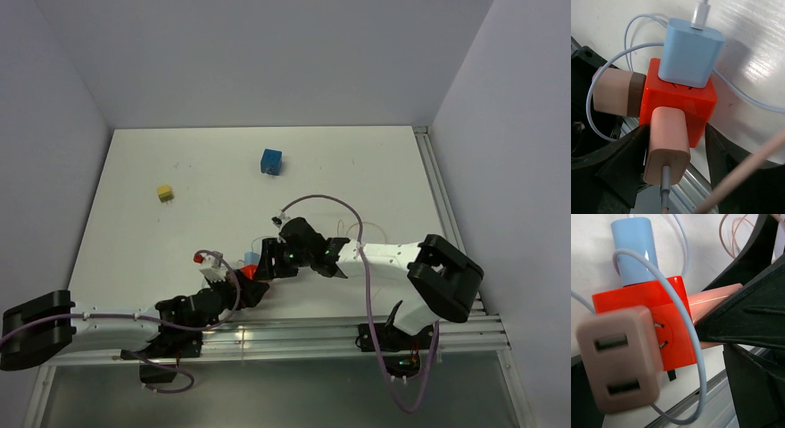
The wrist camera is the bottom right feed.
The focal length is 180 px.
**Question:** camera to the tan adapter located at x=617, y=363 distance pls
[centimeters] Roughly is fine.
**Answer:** Around 7 cm.

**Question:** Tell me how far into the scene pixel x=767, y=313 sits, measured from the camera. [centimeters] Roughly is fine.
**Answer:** Around 11 cm.

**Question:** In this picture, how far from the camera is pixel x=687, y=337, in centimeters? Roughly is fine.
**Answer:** Around 11 cm.

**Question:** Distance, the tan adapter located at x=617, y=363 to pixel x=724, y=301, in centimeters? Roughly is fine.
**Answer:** Around 8 cm.

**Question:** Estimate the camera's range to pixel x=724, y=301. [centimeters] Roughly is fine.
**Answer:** Around 11 cm.

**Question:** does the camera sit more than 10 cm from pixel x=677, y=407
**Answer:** Yes.

